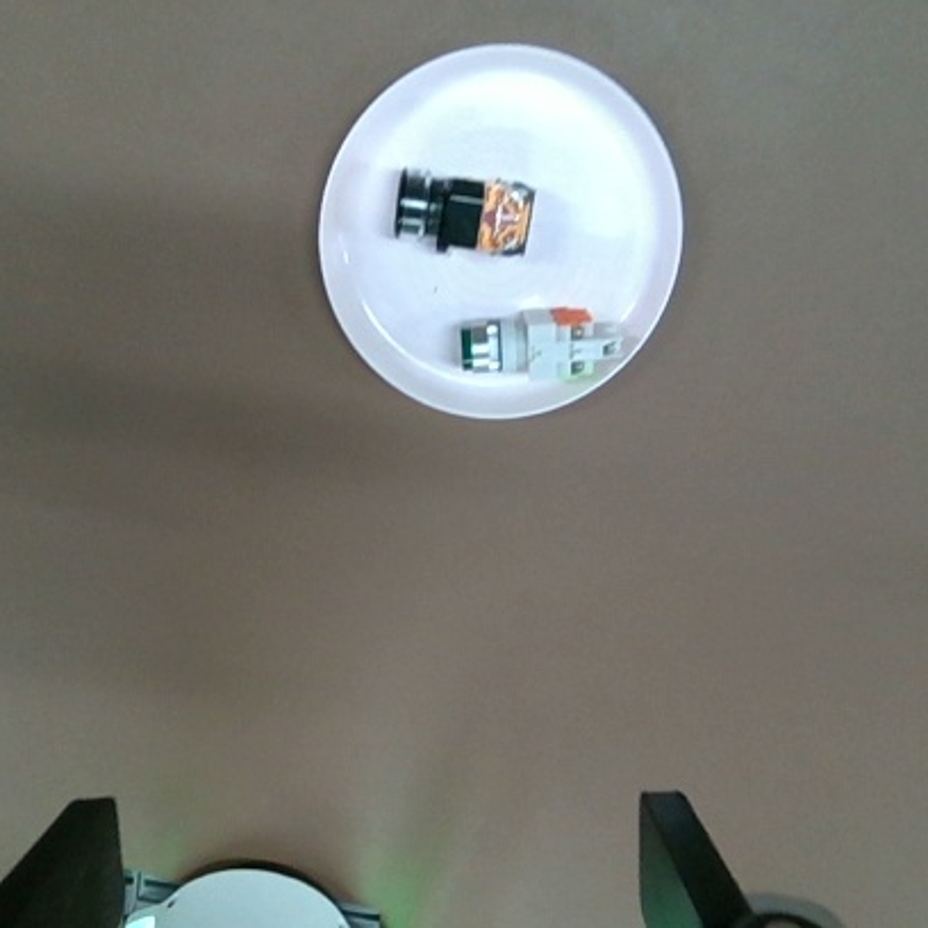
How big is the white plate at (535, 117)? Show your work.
Actual span: about 18.3 cm
Edge pixels: (500, 46), (500, 417)
Apparent span = 417 - 46 = 371 px
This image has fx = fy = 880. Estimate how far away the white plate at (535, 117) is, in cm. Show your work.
Depth = focal length * actual span / apparent span = 880 * 18.3 / 371 = 43.4 cm
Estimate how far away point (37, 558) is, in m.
0.534
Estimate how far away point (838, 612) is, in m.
0.548
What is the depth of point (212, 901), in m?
0.605
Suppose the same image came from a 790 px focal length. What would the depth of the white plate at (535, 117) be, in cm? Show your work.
Depth = focal length * actual span / apparent span = 790 * 18.3 / 371 = 39.0 cm
